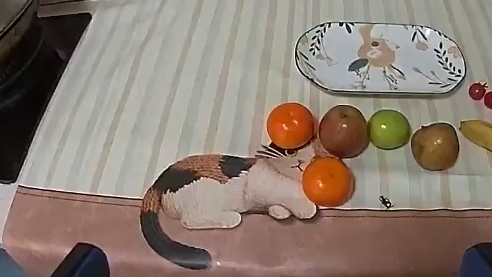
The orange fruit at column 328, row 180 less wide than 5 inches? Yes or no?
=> Yes.
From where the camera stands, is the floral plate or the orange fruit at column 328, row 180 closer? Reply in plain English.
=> The orange fruit is closest.
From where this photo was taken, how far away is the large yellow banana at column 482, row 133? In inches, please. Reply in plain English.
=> That's 22.6 inches.
